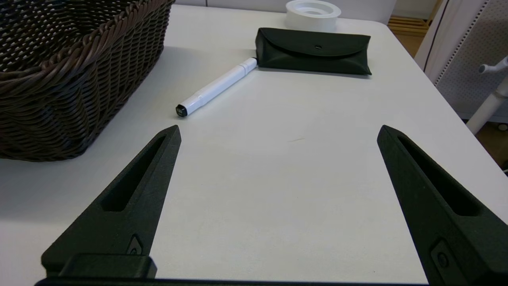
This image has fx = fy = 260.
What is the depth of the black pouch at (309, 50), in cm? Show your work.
True span ≈ 17.7 cm
Opposite edges: (256, 47), (366, 55)
Span in pixels = √((366 - 256)² + (55 - 47)²) = 110 px
Depth = focal length × true span / span in pixels = 260 × 17.7 / 110 = 41.8 cm
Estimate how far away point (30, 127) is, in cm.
21.2
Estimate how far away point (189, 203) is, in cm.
24.4
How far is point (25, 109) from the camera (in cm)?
19.1
